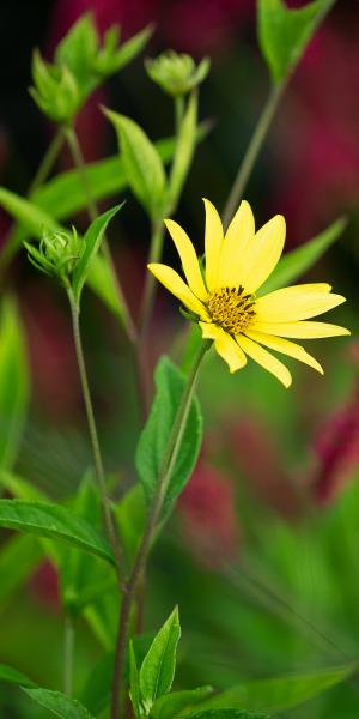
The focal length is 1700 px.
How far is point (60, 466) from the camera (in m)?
0.750
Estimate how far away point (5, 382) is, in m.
0.768
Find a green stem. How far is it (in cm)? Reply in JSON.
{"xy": [93, 431], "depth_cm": 49.7}
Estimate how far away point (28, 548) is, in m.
0.649
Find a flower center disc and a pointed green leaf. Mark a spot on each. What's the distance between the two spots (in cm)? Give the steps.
Flower center disc: at (231, 308), depth ≈ 52.7 cm
Pointed green leaf: at (162, 434), depth ≈ 53.7 cm
Difference across the image ≈ 4.5 cm
Depth difference = 53.7 − 52.7 = 1.0 cm
Straight-line distance = √(difference across the image² + depth difference²) = √(4.5² + 1.0²) = 4.6 cm
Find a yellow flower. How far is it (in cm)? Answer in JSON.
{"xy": [239, 294], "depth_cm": 53.4}
